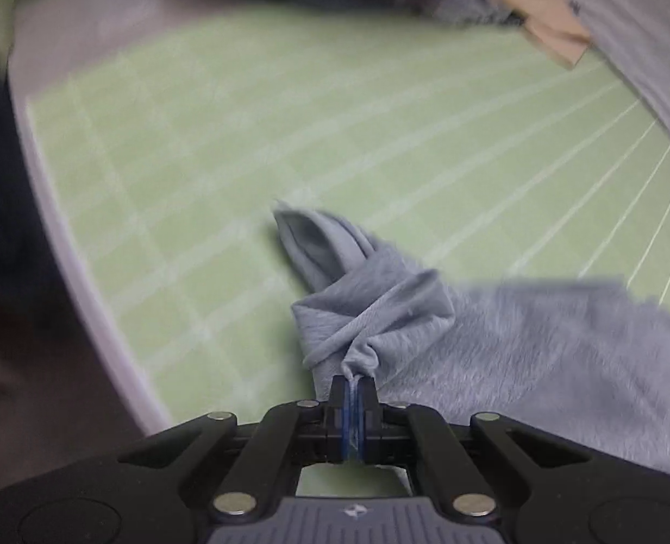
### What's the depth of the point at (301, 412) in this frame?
Looks like 10.0 centimeters.

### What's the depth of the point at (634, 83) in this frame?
Looks like 42.1 centimeters.

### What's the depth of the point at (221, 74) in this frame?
Looks like 26.6 centimeters.

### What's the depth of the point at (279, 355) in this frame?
Looks like 19.2 centimeters.

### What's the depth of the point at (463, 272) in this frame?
Looks like 22.9 centimeters.

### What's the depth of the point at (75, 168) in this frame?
Looks like 21.4 centimeters.

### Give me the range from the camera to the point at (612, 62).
Somewhere near 43.5 centimeters.

